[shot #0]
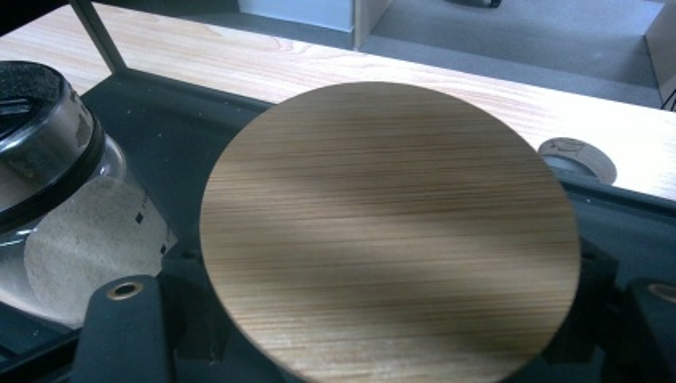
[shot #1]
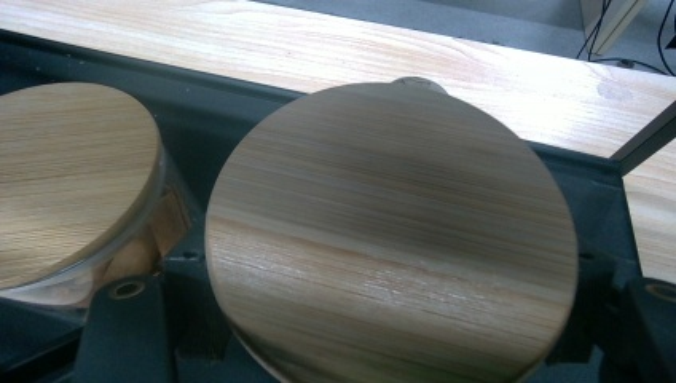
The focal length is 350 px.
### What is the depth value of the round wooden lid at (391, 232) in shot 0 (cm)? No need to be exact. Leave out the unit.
7

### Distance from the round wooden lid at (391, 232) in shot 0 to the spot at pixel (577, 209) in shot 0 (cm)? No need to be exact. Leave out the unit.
17

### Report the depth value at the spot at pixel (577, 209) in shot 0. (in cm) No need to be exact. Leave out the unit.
19

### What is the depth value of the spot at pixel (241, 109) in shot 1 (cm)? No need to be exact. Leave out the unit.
22

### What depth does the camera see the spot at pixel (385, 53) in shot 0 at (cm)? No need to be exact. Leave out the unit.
147

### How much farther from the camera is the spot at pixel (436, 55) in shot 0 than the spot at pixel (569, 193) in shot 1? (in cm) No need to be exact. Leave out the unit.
125

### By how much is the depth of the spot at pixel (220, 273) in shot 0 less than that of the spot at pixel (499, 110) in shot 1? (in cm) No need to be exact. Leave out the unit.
18

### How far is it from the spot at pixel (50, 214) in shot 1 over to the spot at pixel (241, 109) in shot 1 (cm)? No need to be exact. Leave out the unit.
15

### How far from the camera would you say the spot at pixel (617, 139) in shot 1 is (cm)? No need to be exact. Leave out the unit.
24

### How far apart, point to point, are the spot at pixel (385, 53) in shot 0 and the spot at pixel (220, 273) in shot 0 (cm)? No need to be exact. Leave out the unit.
155

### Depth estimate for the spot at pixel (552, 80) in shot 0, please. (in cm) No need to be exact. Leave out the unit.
132

